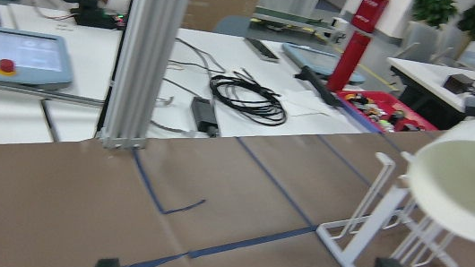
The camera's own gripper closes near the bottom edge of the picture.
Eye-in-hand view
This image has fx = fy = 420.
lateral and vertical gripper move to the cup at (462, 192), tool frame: right by 21 centimeters; down by 4 centimeters
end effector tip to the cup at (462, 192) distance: 30 centimeters
